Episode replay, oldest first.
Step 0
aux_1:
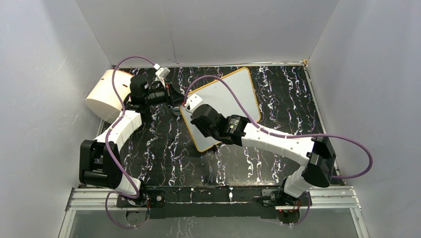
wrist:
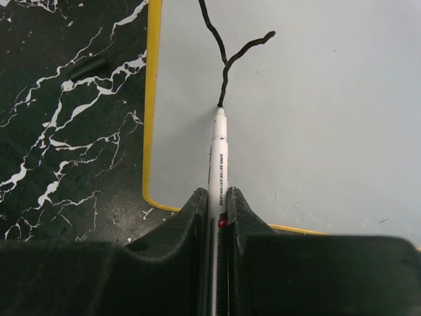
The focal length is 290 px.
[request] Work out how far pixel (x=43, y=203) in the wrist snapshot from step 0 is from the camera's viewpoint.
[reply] Approx. 311 mm
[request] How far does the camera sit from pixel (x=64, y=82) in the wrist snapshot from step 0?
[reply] Approx. 314 mm
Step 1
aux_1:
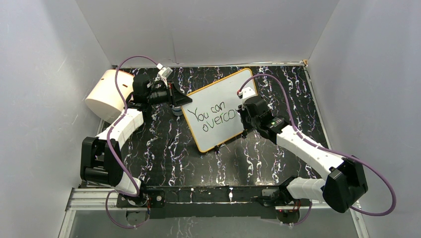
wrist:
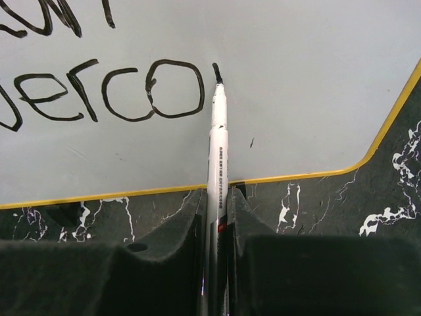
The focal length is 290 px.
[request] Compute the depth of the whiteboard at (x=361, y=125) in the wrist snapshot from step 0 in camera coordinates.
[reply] Approx. 183 mm
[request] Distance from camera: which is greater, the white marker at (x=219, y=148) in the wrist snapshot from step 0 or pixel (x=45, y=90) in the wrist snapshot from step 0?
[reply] Pixel (x=45, y=90) in the wrist snapshot from step 0
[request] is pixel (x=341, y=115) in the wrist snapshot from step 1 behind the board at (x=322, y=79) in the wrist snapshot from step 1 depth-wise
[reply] Yes
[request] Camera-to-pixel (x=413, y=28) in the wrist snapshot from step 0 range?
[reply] Approx. 131 mm
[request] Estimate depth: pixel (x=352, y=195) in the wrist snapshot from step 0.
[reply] Approx. 245 mm
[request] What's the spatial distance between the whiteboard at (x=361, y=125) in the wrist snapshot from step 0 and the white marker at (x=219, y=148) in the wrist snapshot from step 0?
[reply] Approx. 101 mm
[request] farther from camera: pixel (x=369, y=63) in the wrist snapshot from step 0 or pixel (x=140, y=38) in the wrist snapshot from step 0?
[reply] Pixel (x=140, y=38) in the wrist snapshot from step 0
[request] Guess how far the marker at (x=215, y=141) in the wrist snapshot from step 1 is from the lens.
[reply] Approx. 145 mm
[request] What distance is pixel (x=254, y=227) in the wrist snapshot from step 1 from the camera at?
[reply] Approx. 92 mm
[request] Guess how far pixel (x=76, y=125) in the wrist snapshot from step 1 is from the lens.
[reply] Approx. 188 mm
